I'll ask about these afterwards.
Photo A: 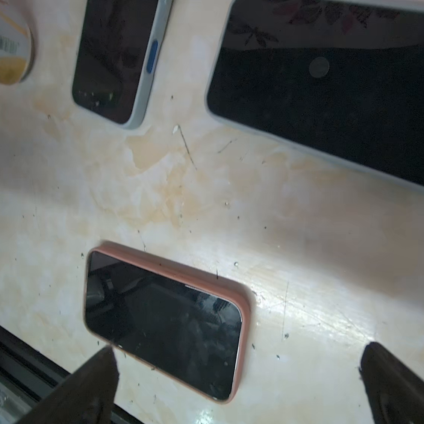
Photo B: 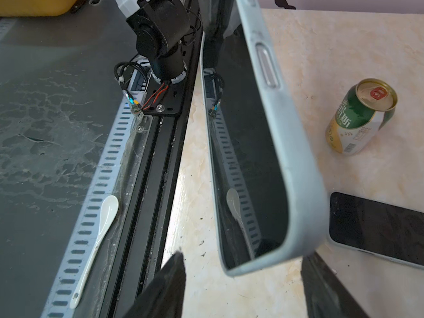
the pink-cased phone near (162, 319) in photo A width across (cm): 8.2
